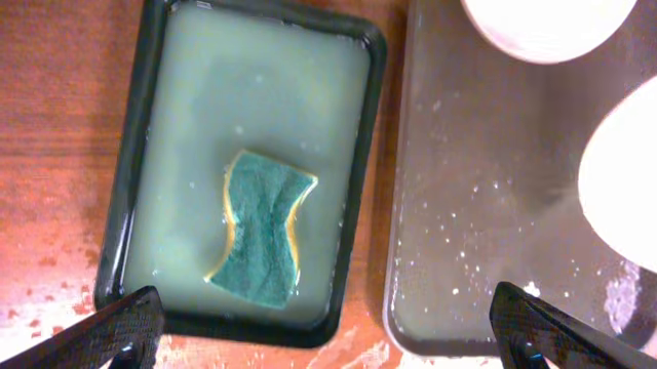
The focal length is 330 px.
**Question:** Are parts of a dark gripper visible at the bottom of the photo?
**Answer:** Yes, on both sides.

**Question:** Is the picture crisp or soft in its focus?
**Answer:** Soft and somewhat blurry.

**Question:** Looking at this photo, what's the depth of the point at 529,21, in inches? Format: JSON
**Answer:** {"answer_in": 12.9}

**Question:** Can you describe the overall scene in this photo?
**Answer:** Two shallow trays with rounded corners sit side by side on a speckled reddish-brown surface, seen from above. The left tray is grey-green with a black rim and holds a teal-green piece with yellowish edges, while the darker grey-brown tray on the right has white round objects over it. Dark gripper tips show at the bottom edge.

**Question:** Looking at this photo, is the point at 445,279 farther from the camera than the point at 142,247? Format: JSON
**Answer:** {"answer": true}

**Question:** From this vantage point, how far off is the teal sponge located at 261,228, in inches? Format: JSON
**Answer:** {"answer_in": 10.8}

